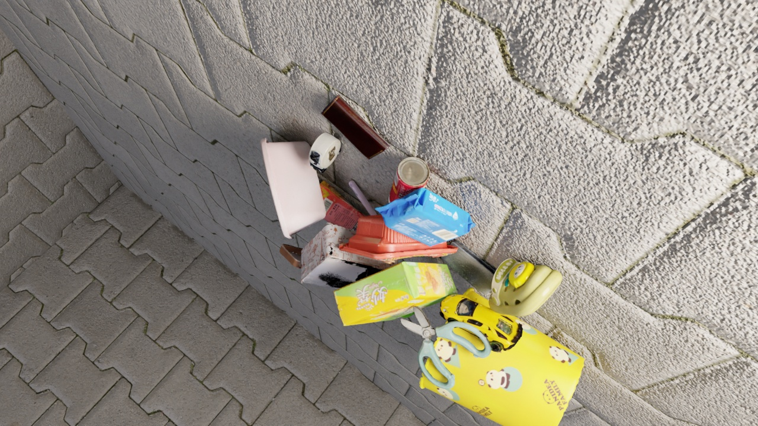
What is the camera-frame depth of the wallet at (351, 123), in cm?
94.1
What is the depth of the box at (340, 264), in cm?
118.0
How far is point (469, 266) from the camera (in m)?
1.05
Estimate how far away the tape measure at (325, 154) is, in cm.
102.5
